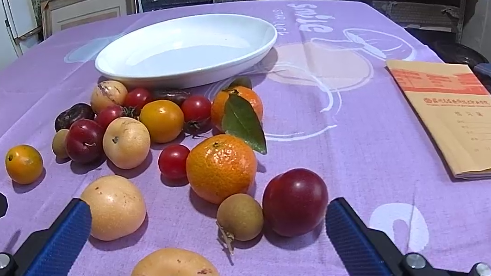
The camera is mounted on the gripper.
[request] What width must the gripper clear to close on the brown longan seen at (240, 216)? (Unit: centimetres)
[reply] Approximately 2.9 centimetres.
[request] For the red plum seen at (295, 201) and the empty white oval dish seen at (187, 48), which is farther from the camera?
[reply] The empty white oval dish is more distant.
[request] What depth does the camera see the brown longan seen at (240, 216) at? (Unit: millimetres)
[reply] About 158 millimetres.
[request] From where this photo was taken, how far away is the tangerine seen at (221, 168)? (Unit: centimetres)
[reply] Estimated at 17.5 centimetres.
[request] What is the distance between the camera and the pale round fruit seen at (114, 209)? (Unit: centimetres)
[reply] The depth is 16.3 centimetres.
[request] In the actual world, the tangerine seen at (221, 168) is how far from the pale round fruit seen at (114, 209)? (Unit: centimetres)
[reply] About 7.1 centimetres, straight-line.
